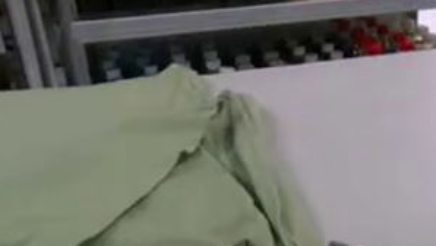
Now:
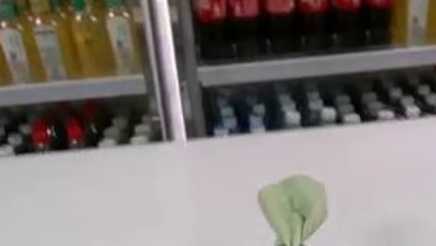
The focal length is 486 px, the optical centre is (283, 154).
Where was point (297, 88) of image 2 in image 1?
[193, 48]
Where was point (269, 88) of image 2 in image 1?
[163, 49]
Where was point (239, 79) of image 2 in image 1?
[123, 35]
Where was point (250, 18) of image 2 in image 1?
out of view
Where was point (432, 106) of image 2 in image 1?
hidden
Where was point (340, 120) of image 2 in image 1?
hidden
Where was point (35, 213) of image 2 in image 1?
out of view
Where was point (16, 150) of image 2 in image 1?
out of view
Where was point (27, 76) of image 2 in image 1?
out of view
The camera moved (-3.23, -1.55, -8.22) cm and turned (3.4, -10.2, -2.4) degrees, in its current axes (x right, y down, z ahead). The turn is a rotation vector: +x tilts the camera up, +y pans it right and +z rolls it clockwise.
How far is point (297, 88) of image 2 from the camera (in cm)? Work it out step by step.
Same point in image 1: (193, 48)
Lens distortion: small
Without the rotation = (193, 48) rotated by (-3.4, 10.2, 2.4) degrees = (285, 78)
Parallax in x = 285 − 297 = -12 px
Pixels from centre = 285 − 283 = 2 px
Depth = (focal length × move right − pixels from centre × move ahead) / parallax = (486 × (-3.23) − 2 × (-8.22)) / (-12) = (-1569.78 − (-16.44)) / (-12) = -1553.34 / (-12) = 129.4 cm
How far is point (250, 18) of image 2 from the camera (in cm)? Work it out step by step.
Same point in image 1: out of view, so can't triangulate
Depth by eye ≈ 100.5 cm
